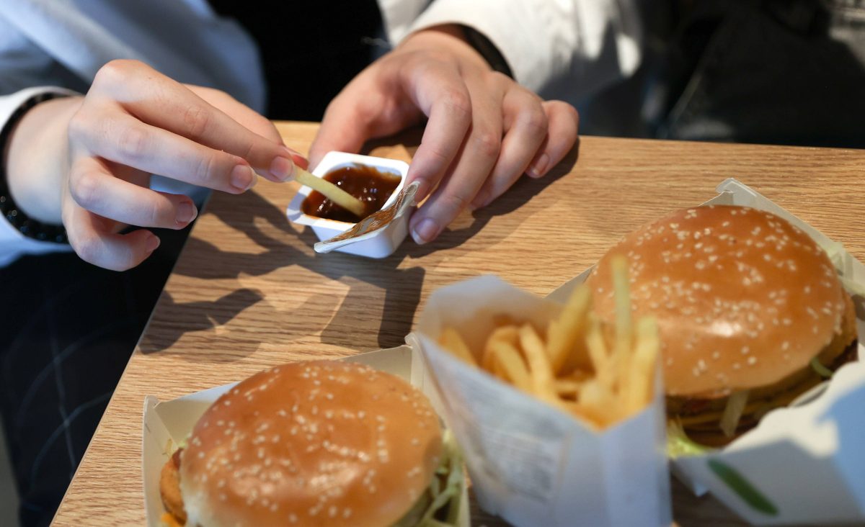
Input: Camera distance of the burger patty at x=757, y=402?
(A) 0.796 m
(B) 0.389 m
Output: (B) 0.389 m
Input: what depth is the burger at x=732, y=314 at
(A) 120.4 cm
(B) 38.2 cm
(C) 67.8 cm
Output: (B) 38.2 cm
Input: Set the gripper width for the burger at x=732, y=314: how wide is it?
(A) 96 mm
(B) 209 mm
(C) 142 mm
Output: (A) 96 mm
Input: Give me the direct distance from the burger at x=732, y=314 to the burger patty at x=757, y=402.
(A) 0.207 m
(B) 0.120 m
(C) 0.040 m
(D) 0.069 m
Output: (C) 0.040 m
